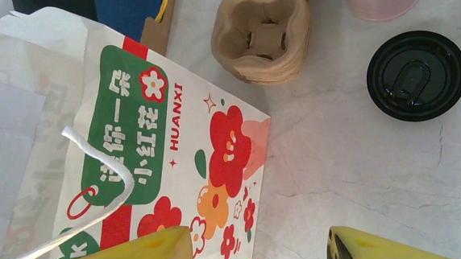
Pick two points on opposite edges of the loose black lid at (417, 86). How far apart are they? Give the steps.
True size ≈ 8.9 cm
Opposite edges: (417, 30), (417, 121)
Size in pixels = 121 - 30 = 91 px
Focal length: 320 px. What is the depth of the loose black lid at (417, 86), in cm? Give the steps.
Depth = focal length * true size / size in pixels = 320 * 8.9 / 91 = 31.3 cm
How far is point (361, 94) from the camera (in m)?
0.373
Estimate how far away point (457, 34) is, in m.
0.346
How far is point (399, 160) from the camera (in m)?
0.342
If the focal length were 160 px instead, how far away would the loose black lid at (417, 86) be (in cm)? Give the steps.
Depth = focal length * true size / size in pixels = 160 * 8.9 / 91 = 15.6 cm
